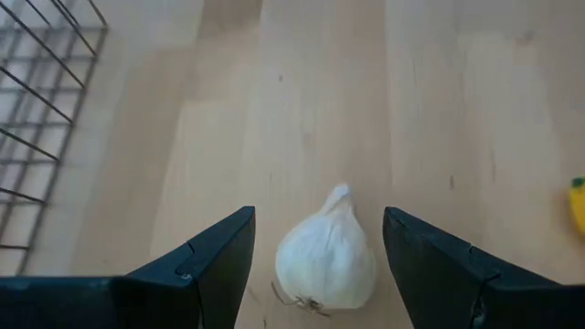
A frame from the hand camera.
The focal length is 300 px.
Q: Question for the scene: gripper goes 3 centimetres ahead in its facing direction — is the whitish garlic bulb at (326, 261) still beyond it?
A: No
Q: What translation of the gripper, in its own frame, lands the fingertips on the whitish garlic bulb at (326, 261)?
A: Right: 0.4 centimetres, down: 3.0 centimetres and forward: 1.4 centimetres
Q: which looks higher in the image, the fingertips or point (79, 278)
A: The fingertips
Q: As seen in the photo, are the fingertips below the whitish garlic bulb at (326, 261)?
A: No
